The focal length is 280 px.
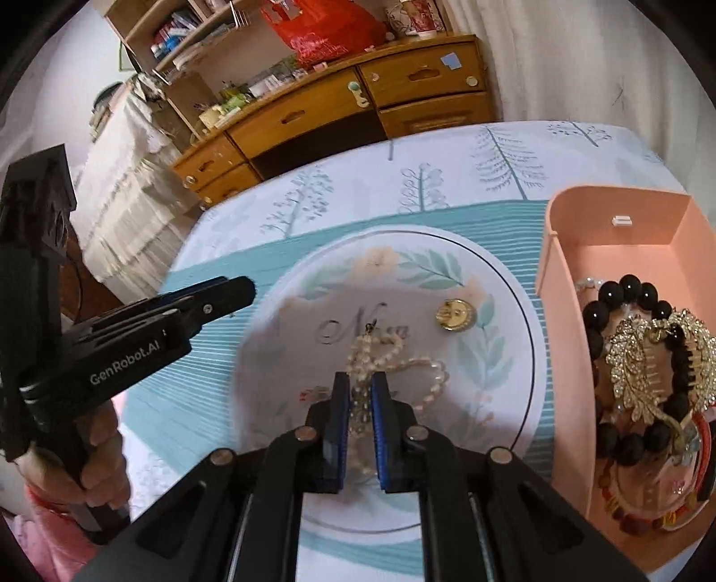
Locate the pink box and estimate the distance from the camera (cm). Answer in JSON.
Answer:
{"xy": [564, 313], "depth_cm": 8.8}

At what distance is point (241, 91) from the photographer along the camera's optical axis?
3.051ft

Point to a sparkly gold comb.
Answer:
(644,362)

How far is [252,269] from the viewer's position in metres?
0.24

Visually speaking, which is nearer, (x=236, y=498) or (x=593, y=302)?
(x=236, y=498)

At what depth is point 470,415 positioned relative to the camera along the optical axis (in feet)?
0.37

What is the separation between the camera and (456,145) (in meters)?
0.22

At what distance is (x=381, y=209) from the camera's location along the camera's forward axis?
21.1 cm

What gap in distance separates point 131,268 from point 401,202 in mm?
1773

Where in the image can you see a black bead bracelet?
(627,291)

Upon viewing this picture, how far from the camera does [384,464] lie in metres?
0.07

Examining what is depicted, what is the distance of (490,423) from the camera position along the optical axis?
0.355 feet

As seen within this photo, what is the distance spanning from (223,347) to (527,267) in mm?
229

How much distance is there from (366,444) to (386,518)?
4.0 cm

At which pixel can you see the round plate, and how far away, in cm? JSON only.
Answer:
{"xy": [505, 286], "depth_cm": 13.8}

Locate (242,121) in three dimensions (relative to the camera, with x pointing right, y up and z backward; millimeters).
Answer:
(-384, 612, -682)

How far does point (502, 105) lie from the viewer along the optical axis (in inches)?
19.03

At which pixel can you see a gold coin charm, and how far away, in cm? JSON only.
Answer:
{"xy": [455, 314], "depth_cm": 14.0}

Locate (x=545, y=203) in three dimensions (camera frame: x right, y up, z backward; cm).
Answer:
(13.3, 7.5, -15.3)

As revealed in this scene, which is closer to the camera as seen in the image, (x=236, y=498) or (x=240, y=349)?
(x=236, y=498)

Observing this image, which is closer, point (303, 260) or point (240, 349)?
point (240, 349)

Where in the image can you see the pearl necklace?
[394, 366]

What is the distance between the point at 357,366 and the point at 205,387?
142 millimetres
